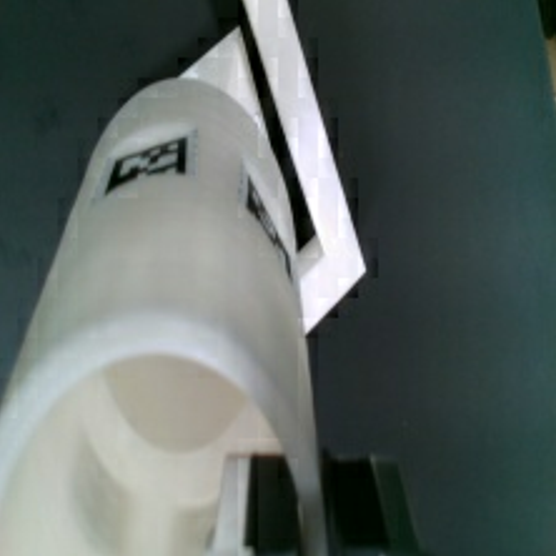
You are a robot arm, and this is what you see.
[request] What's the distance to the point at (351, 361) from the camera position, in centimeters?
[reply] It's about 29.2 cm away.
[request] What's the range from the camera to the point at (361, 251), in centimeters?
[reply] 27.9 cm, roughly.
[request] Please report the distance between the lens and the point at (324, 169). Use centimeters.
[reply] 23.8 cm.
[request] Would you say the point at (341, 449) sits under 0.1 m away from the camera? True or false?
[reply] false
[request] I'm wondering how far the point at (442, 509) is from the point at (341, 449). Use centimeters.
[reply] 9.2 cm or so.
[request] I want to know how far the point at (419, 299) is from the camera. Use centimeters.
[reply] Approximately 28.9 cm.
